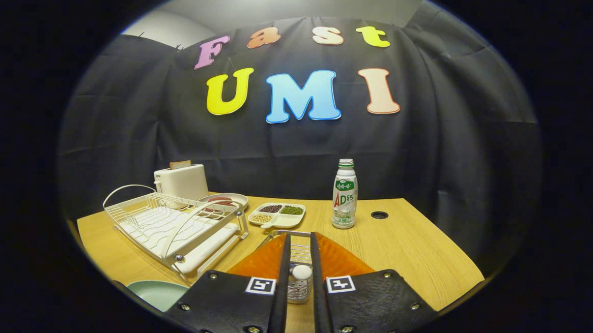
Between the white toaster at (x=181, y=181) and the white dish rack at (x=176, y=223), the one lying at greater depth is the white toaster.
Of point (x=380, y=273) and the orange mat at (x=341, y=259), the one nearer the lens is point (x=380, y=273).
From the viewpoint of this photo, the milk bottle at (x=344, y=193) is 14.3 inches away.
